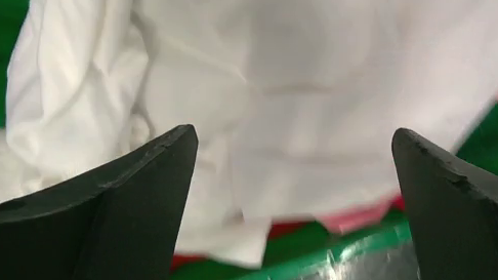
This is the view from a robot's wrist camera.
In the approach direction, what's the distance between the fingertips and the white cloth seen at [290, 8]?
0.064 meters
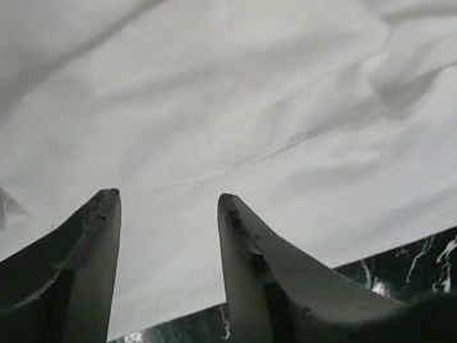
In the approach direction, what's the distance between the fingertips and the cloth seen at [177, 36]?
0.101 meters
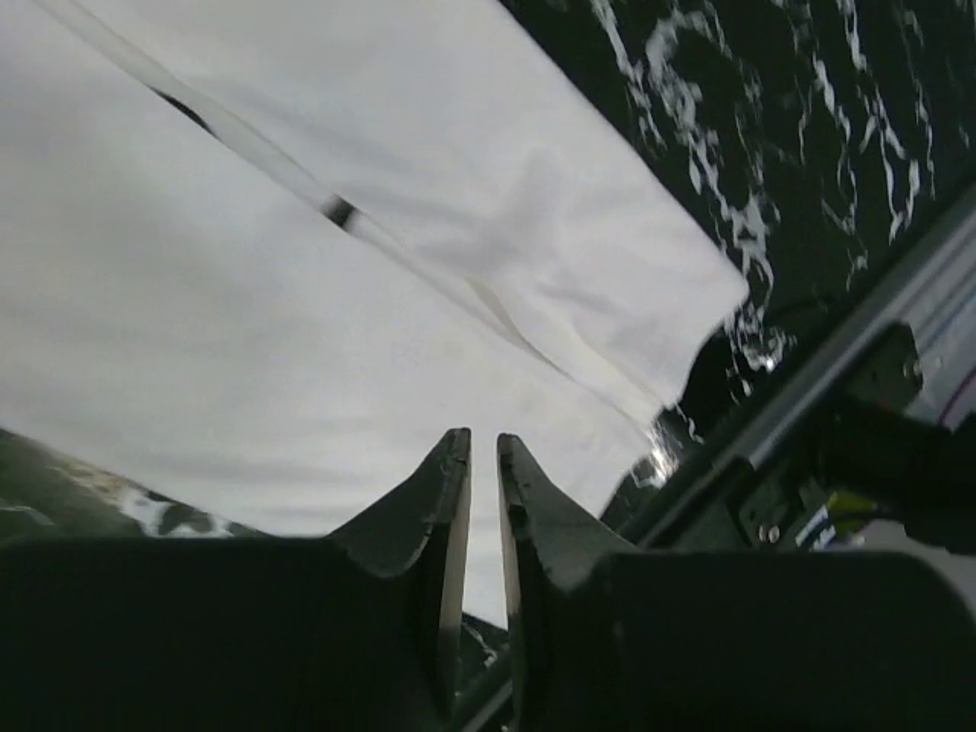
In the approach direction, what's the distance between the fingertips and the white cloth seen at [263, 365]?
0.072 meters
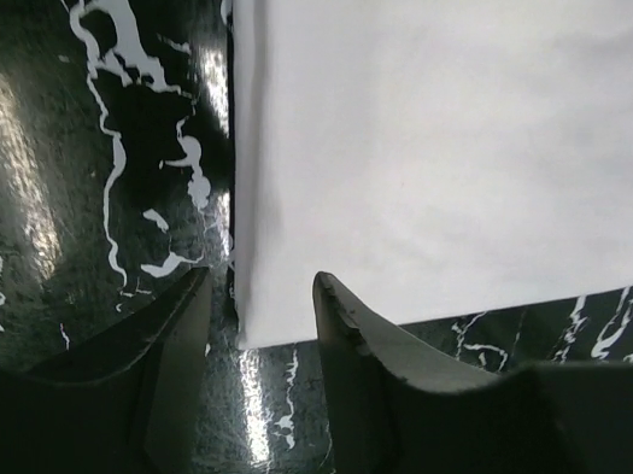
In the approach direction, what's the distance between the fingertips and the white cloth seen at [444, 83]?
0.076 meters
